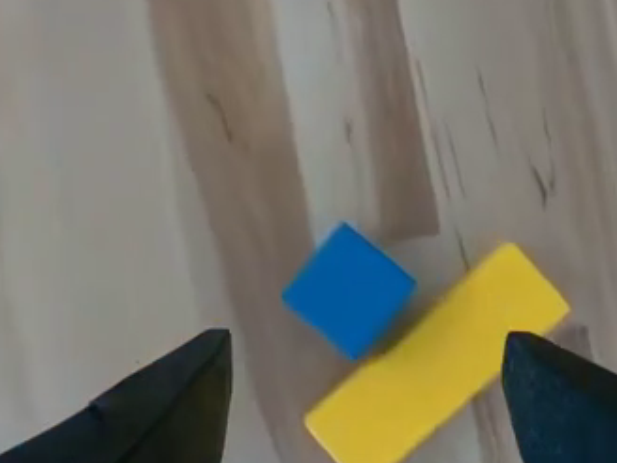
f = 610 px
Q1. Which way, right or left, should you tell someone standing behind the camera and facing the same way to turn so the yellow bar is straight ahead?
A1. right

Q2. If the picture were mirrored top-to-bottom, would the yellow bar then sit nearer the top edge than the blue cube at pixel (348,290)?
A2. yes

